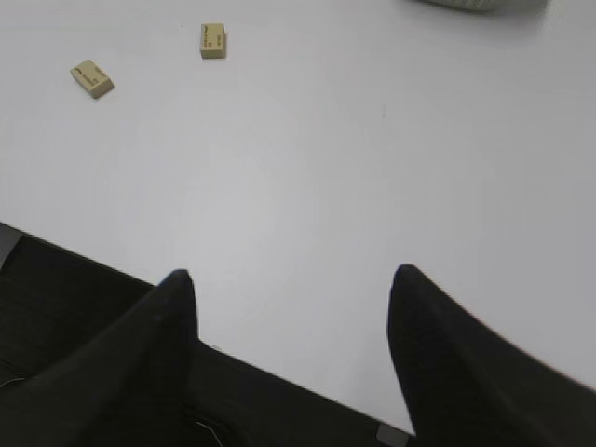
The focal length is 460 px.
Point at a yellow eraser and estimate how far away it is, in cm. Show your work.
Location: (88, 74)
Endpoints: (79, 64), (105, 92)
Span in pixels = √((105 - 79)² + (92 - 64)²) = 38 px
Physical span ≈ 3.3 cm
Distance = focal length × physical span / span in pixels = 460 × 3.3 / 38 = 39.9 cm
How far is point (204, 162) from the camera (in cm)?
37.6
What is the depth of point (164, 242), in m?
0.345
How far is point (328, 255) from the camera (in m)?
0.341
